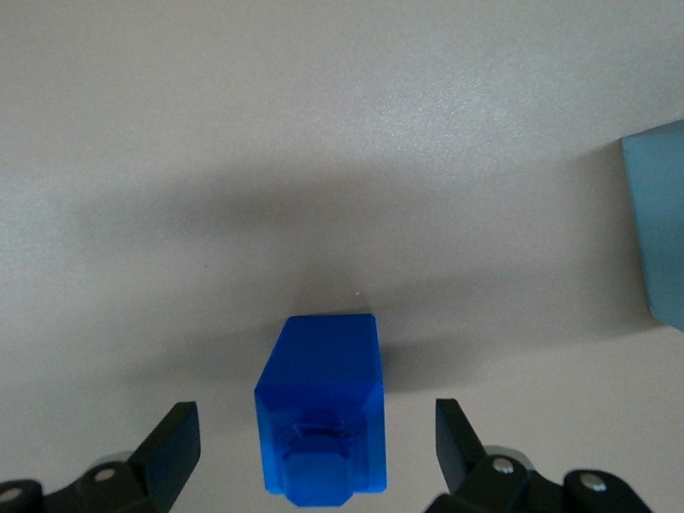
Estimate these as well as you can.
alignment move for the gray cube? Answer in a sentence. You'd go 14.4cm to the right and 6.4cm up.
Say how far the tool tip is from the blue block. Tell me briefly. About 1.4cm from the blue block.
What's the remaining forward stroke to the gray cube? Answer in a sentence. It's 3.0cm.
